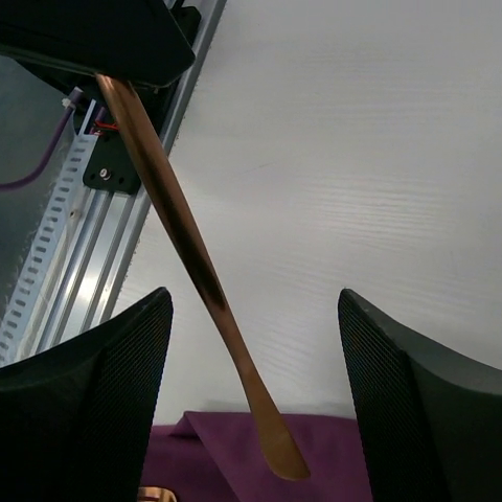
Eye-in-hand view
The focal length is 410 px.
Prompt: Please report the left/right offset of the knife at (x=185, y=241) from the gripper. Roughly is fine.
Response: Left 2 cm.

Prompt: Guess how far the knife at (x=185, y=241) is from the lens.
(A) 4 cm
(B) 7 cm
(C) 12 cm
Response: C

